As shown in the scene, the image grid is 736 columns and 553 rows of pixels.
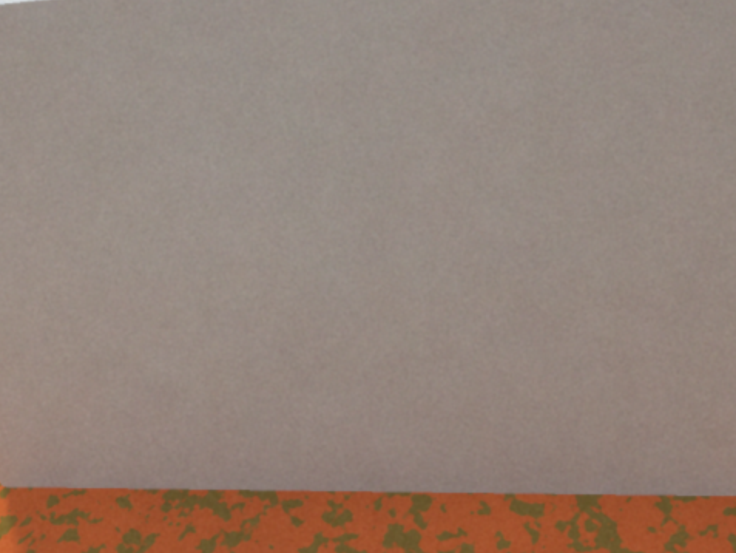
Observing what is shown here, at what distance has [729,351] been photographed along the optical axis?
290 millimetres

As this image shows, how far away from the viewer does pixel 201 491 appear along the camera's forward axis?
1.254 ft

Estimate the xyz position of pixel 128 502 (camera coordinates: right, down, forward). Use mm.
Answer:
(-95, 89, 384)

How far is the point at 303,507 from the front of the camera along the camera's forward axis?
371mm

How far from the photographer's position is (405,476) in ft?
1.18

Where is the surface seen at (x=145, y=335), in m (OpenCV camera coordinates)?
(-0.072, 0.019, 0.311)

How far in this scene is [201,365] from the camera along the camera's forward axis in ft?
1.05

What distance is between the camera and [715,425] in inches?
12.54

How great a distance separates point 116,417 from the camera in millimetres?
350

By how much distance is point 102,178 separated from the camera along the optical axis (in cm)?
26.0

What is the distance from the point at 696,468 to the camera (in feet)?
1.11
